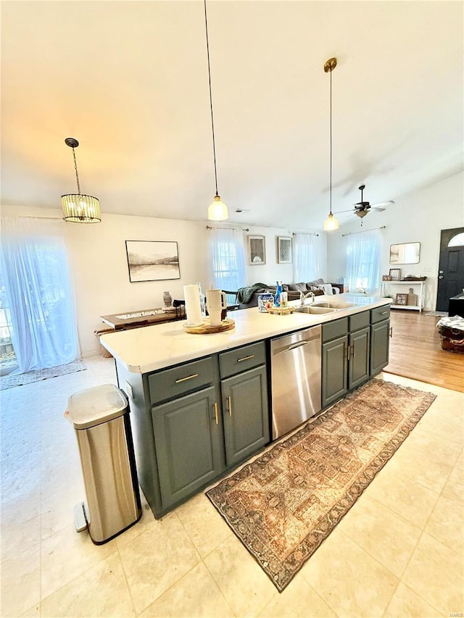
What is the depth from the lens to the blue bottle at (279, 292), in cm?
249.8
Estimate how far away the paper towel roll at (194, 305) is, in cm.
179.2
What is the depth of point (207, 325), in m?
1.715
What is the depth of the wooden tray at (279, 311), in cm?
221.7
